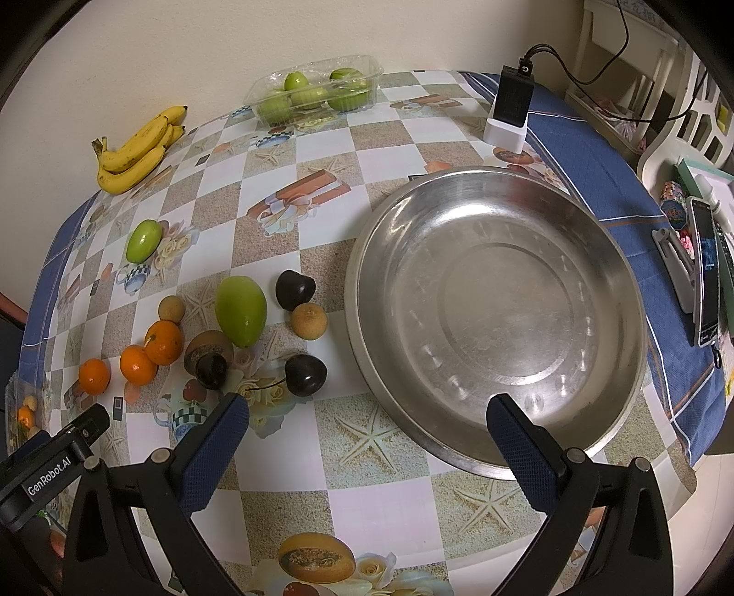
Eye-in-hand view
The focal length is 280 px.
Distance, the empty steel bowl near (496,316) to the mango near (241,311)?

~7.0 inches

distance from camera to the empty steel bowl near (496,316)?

~7.4 inches

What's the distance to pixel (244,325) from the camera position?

~6.9 inches

